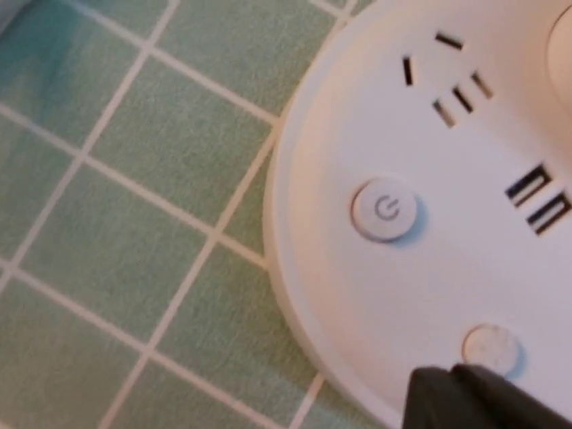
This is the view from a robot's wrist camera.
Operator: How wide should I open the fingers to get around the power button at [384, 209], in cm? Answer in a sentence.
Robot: The estimated width of the power button at [384, 209] is 1.5 centimeters.
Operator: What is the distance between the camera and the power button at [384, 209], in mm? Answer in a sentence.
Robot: The z-distance from the camera to the power button at [384, 209] is 144 millimeters.
